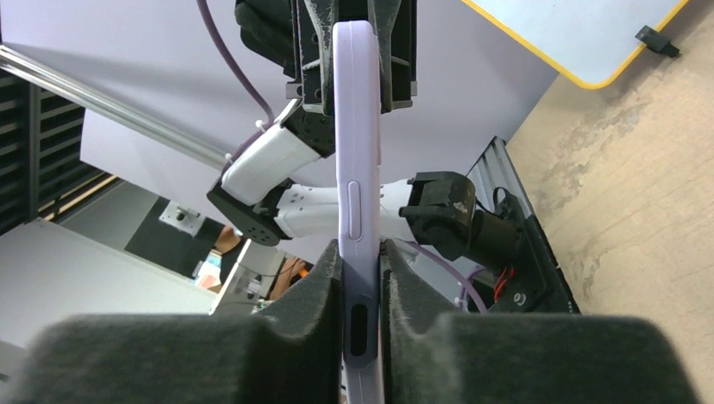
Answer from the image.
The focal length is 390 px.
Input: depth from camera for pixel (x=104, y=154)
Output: around 1044 millimetres
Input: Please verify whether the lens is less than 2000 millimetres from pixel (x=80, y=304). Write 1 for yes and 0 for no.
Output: 0
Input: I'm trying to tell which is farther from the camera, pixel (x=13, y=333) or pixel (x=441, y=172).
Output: pixel (x=13, y=333)
